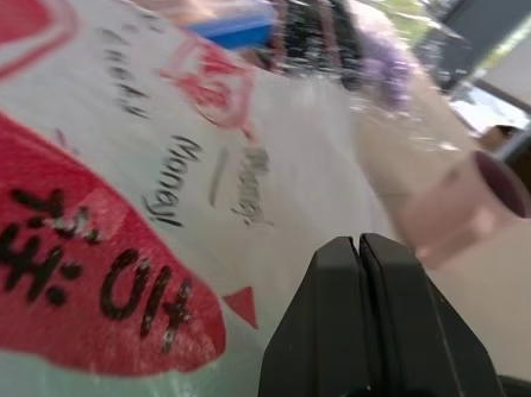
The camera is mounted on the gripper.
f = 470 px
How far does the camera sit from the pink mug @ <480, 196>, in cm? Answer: Approx. 37 cm
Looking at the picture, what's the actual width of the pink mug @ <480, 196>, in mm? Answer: Approx. 63 mm
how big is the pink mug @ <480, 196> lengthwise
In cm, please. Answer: Approx. 11 cm
